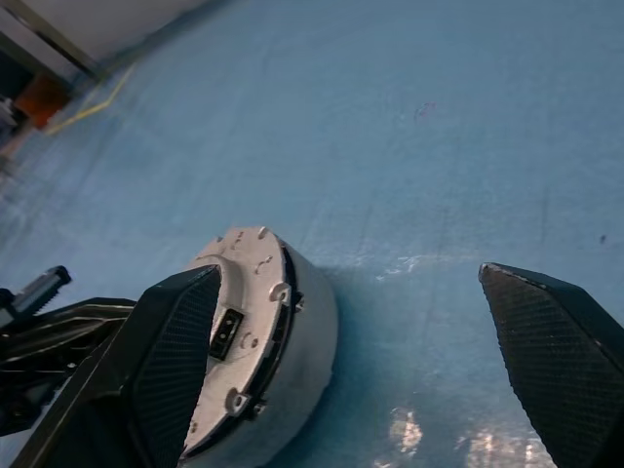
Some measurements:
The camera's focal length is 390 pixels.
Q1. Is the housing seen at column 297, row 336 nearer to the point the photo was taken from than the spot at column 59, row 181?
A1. Yes

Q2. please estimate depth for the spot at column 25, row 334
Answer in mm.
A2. Roughly 174 millimetres

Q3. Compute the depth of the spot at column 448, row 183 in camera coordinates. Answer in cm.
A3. Roughly 18.4 centimetres

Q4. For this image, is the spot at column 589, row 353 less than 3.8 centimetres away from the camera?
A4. No

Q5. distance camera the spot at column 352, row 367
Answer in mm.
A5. Roughly 164 millimetres

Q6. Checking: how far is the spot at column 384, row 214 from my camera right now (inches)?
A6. Roughly 7.8 inches

